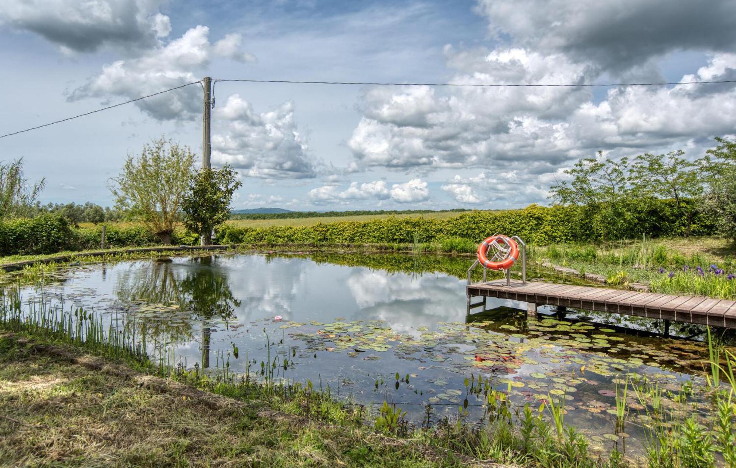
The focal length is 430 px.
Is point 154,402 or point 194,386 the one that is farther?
point 194,386

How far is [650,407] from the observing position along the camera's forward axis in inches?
132

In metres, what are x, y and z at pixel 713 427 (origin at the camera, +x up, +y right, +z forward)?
(-1.31, 2.33, 2.89)

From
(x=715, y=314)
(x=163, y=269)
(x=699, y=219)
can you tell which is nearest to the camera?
(x=715, y=314)

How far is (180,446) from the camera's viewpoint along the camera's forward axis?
2.27 metres

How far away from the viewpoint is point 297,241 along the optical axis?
19.6m

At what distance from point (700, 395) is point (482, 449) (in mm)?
2389

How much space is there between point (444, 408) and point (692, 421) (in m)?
1.59

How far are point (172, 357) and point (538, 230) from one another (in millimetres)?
14902

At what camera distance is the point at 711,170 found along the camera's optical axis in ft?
45.9

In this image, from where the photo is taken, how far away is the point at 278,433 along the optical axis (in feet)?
7.97

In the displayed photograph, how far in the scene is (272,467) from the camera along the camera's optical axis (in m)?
2.10

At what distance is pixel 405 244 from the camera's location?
17734 millimetres

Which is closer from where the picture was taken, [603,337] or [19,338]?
[19,338]

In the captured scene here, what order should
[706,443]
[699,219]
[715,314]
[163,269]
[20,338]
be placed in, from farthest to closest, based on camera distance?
[699,219] > [163,269] > [715,314] > [20,338] > [706,443]

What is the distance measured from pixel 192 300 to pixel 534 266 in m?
9.61

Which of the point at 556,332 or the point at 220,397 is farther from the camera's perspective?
the point at 556,332

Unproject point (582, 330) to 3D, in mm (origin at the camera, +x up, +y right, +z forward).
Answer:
(-1318, 2942, 5859)

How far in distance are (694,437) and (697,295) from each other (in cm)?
540

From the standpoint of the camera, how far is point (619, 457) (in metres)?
2.37

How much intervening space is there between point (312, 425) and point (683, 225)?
1639 centimetres

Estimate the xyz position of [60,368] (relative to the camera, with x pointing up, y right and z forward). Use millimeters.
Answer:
(-1071, -2447, 3404)

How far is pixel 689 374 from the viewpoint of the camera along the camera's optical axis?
4.10 m
